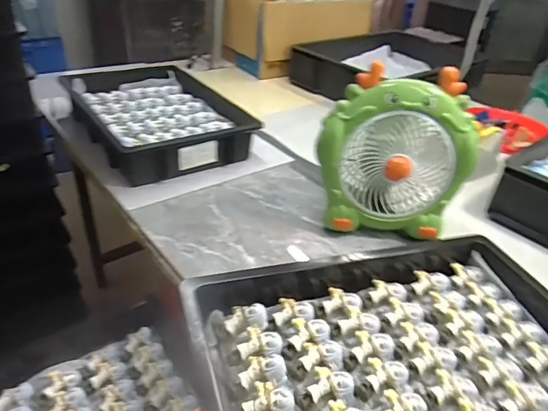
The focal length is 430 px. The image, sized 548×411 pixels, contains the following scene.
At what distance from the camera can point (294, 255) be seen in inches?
27.39

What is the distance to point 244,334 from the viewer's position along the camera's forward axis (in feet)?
1.607

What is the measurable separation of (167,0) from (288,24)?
1.302 metres

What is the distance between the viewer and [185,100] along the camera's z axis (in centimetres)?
104.4

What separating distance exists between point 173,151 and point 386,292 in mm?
489

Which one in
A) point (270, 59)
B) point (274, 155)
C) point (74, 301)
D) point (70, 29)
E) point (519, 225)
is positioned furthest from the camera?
point (70, 29)

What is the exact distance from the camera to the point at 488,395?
0.478m

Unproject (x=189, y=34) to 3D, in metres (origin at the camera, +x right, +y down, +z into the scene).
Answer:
(-0.475, -0.963, 2.417)

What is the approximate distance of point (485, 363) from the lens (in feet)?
1.618

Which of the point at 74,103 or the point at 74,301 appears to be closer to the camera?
the point at 74,103

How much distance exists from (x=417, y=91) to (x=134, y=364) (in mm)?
616

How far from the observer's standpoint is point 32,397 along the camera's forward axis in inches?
23.86

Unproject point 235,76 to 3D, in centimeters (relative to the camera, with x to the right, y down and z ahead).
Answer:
(-12.7, -42.0, 140.3)

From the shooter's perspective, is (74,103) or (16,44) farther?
(74,103)

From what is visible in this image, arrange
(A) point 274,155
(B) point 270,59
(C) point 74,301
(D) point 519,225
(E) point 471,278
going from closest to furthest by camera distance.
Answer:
(E) point 471,278 < (D) point 519,225 < (A) point 274,155 < (C) point 74,301 < (B) point 270,59

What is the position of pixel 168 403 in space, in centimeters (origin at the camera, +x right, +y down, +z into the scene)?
(-15.4, 28.8, 62.5)

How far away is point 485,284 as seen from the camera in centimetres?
59.2

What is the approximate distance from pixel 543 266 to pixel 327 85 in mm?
776

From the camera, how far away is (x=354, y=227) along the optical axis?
74.0cm

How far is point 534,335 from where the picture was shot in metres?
0.525

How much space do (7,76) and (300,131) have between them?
64.1 cm

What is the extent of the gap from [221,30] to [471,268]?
108.7 cm

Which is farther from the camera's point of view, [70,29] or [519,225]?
[70,29]
